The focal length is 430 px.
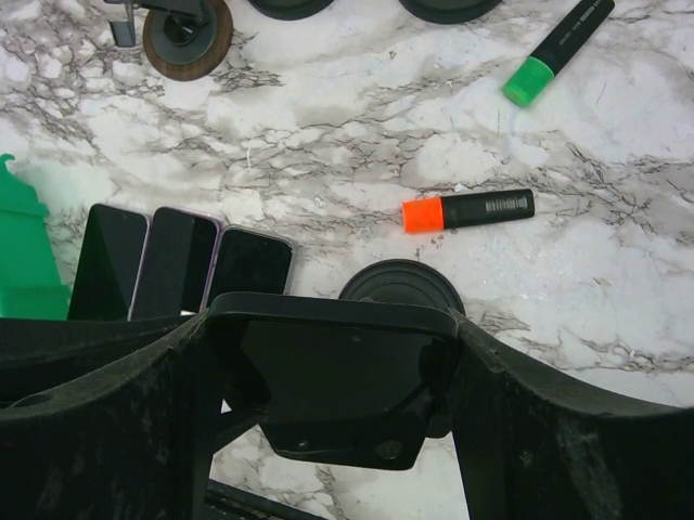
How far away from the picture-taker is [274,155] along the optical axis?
0.394m

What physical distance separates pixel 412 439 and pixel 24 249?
410 mm

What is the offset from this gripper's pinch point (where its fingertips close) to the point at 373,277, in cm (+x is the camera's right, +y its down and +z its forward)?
(2.6, -0.7, 21.5)

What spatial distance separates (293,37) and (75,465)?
1.341ft

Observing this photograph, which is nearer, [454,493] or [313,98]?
[454,493]

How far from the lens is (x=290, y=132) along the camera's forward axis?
0.391 metres

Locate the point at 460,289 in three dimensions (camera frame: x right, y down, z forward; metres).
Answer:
(0.093, 0.023, 0.360)

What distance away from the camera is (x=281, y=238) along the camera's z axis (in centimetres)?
38.0

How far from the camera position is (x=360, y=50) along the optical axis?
0.381m

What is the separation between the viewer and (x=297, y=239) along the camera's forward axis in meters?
0.387

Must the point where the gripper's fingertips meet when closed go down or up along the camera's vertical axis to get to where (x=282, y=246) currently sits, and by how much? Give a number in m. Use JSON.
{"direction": "up", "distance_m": 0.034}

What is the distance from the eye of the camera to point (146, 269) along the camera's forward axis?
1.326 ft

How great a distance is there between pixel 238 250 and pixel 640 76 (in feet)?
1.204

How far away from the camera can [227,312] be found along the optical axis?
0.124m

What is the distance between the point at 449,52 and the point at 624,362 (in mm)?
295

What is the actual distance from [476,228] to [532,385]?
0.962ft

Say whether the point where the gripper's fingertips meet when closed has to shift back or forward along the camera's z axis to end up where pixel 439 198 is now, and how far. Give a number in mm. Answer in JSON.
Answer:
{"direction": "forward", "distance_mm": 201}

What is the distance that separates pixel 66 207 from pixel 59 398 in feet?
1.448

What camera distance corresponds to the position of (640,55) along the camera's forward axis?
1.112 feet

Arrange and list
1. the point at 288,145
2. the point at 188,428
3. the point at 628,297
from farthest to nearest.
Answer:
the point at 288,145
the point at 628,297
the point at 188,428

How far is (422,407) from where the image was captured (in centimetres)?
15.7

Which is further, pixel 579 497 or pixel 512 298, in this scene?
pixel 512 298

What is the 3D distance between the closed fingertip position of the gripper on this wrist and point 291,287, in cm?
24.2

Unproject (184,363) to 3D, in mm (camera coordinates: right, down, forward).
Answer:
(-41, 25, 104)

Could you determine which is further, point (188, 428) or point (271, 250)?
point (271, 250)

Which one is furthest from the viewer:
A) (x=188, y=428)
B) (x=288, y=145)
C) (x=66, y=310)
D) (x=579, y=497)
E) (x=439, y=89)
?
(x=66, y=310)

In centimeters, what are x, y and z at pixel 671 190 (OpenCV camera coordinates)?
(25.4, -5.8, 33.2)
